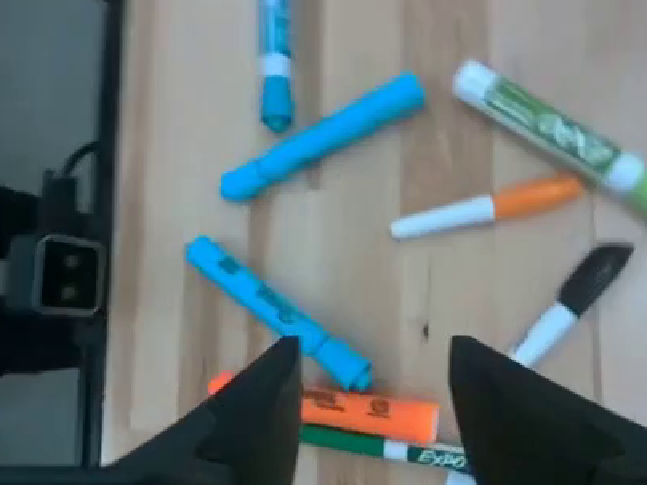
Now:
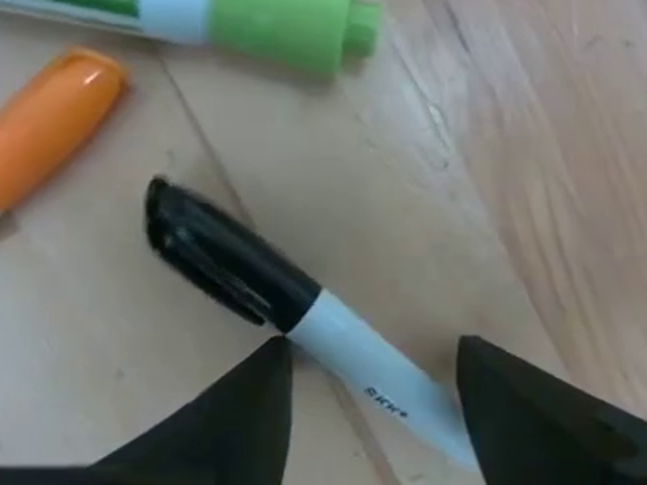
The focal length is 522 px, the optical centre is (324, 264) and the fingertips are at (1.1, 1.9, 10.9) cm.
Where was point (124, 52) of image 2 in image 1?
[581, 183]
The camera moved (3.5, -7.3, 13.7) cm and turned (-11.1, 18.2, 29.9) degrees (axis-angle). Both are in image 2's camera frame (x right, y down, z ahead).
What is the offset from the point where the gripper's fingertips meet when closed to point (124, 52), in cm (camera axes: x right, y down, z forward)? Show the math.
Match in image 1: (581, 183)
Lens distortion: small
With the camera's turn undone = (581, 183) rotated by (11.1, -18.2, -29.9) degrees = (318, 13)
Shift in x = 318 - 124 = 194 px
Pixels from centre = 318 - 324 = -6 px
Depth = (focal length * move right - pixels from centre * move ahead) / shift = (522 * 3.5 - (-6) * 13.7) / 194 = (1827 - (-82.2)) / 194 = 1909.2 / 194 = 9.8 cm
Right of the camera = (x - centre x) * depth / focal length = (124 - 324) * 9.8 / 522 = -3.8 cm
Down from the camera = (y - centre y) * depth / focal length = (52 - 264) * 9.8 / 522 = -4.0 cm
From the fingertips = (right, down, depth) - fingertips = (-3.8, -4.0, 9.8) - (1.1, 1.9, 10.9) = (-4.9, -5.9, -1.1) cm
If I closed now, would that point be between the fingertips? no
